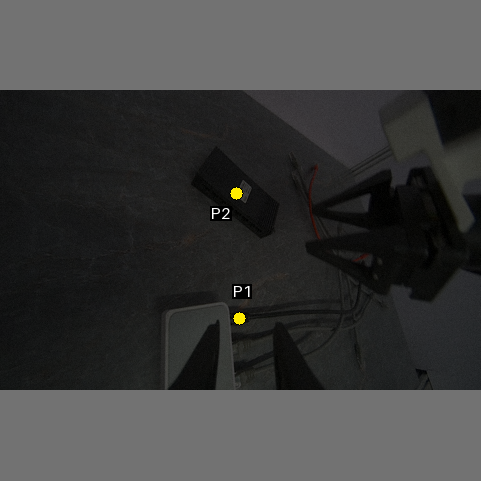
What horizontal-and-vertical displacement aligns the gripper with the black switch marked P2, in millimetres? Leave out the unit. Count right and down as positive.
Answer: (-8, -29)
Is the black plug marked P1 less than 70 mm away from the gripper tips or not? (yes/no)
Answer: no
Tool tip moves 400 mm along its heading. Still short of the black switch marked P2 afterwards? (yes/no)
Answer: no
